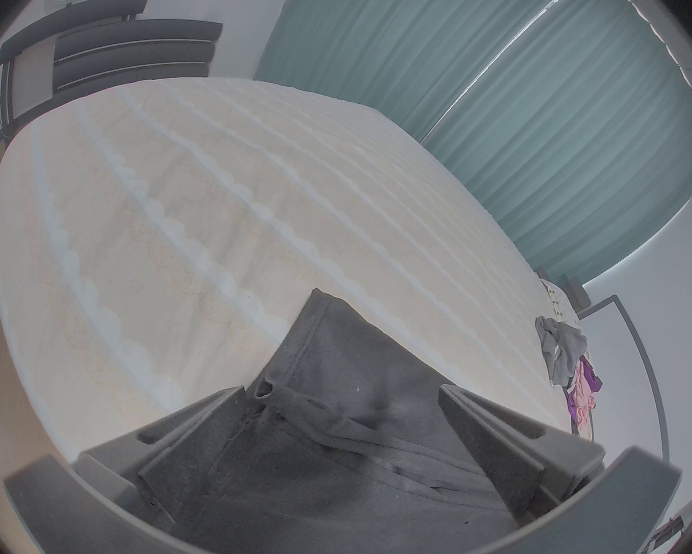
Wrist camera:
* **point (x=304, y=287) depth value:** 17.1 centimeters
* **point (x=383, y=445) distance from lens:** 12.1 centimeters
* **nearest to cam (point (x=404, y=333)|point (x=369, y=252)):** point (x=404, y=333)
